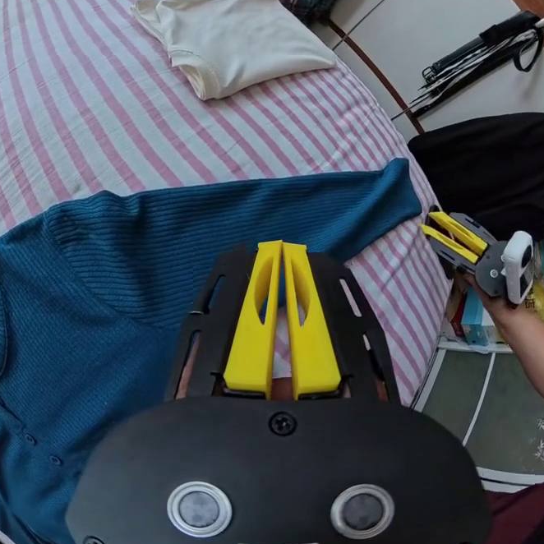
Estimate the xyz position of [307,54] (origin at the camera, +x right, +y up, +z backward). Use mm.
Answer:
(87, 520, -397)

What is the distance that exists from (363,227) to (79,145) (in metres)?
0.52

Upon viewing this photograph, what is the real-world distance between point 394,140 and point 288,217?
45.9cm

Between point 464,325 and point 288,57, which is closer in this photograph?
point 288,57

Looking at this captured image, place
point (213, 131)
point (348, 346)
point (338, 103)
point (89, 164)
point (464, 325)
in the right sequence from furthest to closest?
point (464, 325)
point (338, 103)
point (213, 131)
point (89, 164)
point (348, 346)

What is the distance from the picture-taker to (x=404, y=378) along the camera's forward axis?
1.639 feet

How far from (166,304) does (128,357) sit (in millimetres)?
89

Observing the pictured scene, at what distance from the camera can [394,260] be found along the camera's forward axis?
489 millimetres

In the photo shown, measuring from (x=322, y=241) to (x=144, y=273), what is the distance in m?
0.28

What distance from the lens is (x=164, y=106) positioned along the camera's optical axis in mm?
291

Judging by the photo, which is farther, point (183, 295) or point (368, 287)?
point (368, 287)

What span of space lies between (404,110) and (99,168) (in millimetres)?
1547

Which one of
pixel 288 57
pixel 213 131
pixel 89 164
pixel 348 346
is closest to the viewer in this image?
pixel 348 346

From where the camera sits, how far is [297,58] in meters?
0.39

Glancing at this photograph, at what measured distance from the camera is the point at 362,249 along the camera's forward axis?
1.429 ft

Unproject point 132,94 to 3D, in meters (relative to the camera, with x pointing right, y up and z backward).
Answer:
(-0.234, 0.282, -0.265)

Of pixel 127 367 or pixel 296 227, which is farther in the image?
pixel 296 227

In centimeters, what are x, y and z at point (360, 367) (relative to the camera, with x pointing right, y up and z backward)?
(2.8, -3.1, -6.8)

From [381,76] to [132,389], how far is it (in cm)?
169.4

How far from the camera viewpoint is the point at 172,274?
0.28 meters

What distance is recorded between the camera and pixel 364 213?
431 millimetres

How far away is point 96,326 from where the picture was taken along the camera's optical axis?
241 millimetres

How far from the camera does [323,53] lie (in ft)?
1.38
